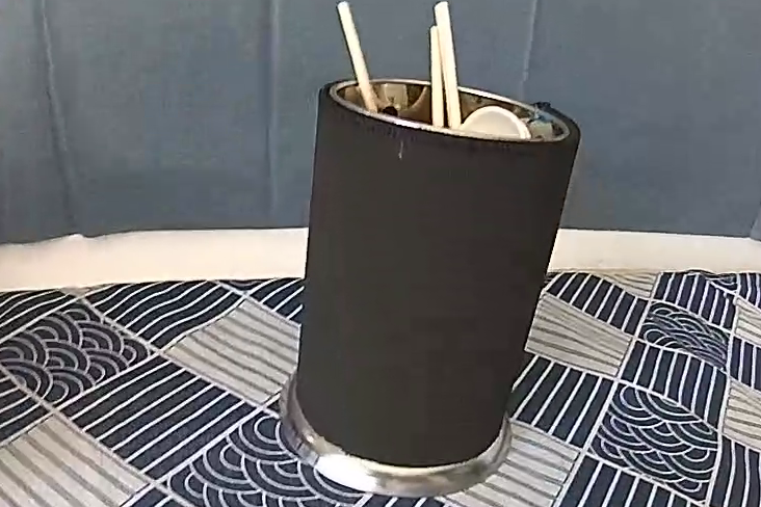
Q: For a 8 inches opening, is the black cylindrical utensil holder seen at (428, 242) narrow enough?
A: yes
